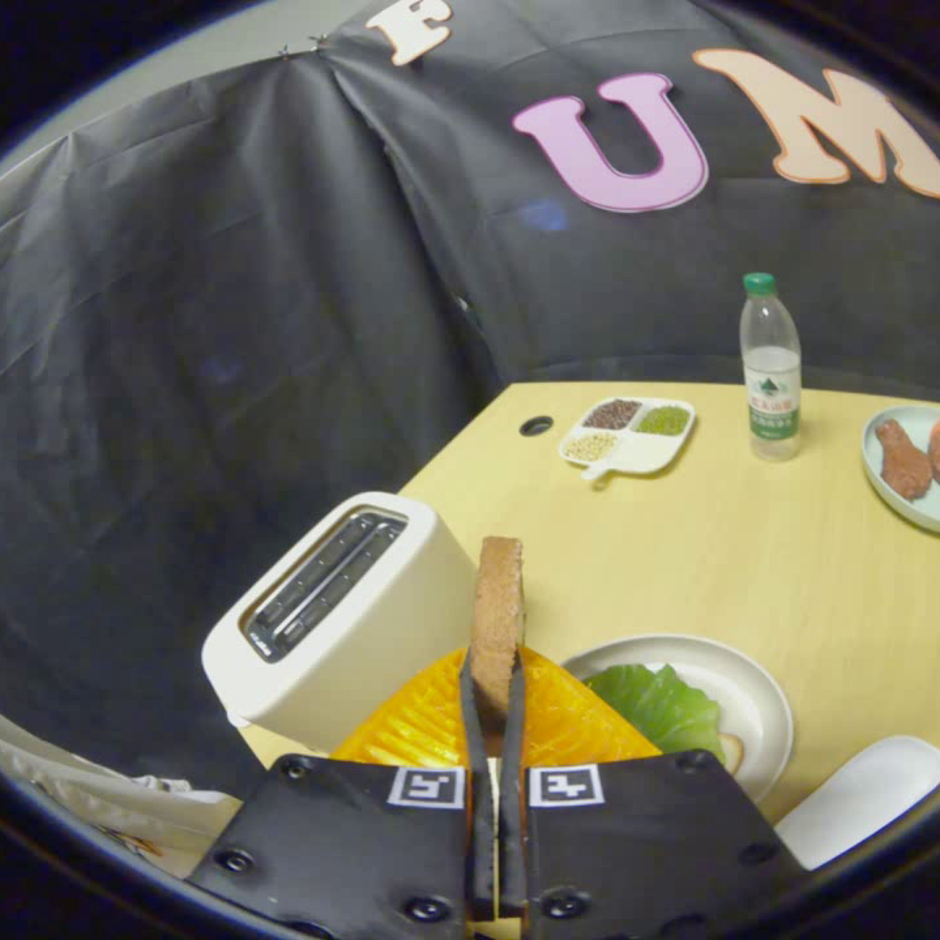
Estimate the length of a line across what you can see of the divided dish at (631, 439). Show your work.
True span ≈ 17.2 cm
Opposite edges: (560, 444), (692, 429)
Apparent span = √((692 - 560)² + (444 - 429)²) = 133 px
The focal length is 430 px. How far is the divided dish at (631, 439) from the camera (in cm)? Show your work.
Distance from the camera = focal length × true span / apparent span = 430 × 17.2 / 133 = 55.6 cm
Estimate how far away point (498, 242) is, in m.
0.70
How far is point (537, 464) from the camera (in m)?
0.57
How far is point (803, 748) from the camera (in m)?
0.18
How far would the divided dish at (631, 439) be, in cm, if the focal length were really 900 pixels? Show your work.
Distance from the camera = focal length × true span / apparent span = 900 × 17.2 / 133 = 116.4 cm
